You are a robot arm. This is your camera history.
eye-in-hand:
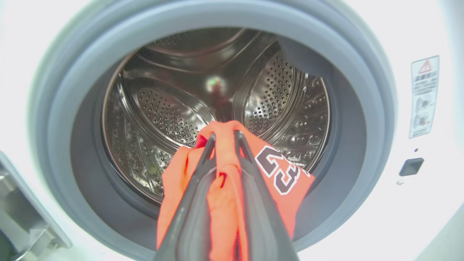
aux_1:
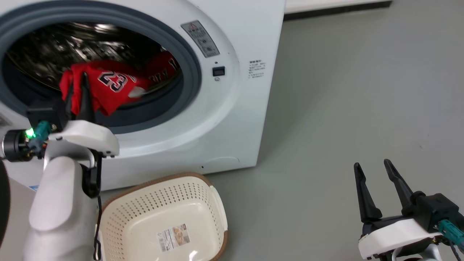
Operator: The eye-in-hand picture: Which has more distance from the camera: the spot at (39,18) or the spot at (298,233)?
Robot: The spot at (298,233)
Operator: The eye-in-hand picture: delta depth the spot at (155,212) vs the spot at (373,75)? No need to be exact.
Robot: 5 inches
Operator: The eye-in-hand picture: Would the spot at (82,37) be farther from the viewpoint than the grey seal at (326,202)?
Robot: No
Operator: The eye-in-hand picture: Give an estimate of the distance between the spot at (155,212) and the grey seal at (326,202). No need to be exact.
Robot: 10 inches
